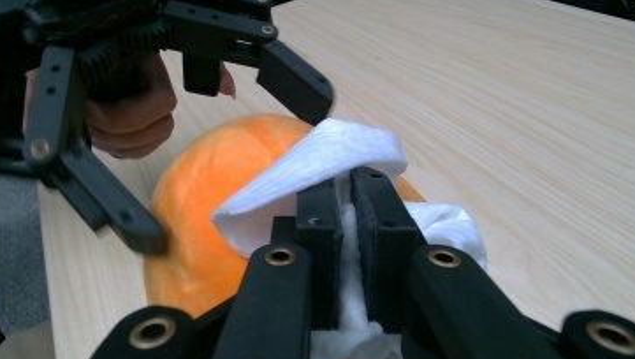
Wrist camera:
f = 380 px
Query: How far is it from the wipe seen at [342, 150] over to the orange seen at [192, 197]?
Result: 4.8 cm
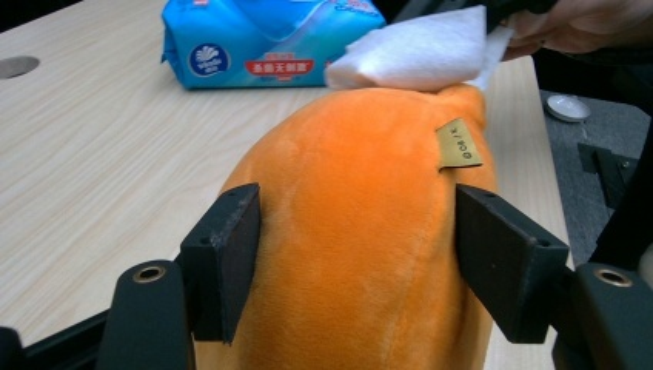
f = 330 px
Query: How far is it from the spot at [26, 43] over to the small tan tag seen at [459, 144]?
Result: 49.0 cm
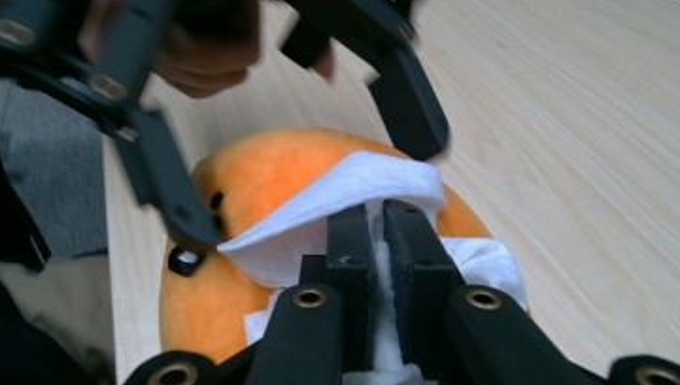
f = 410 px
Query: How far is it from the spot at [182, 284] over to the spot at [218, 42]?
Result: 10.3 cm
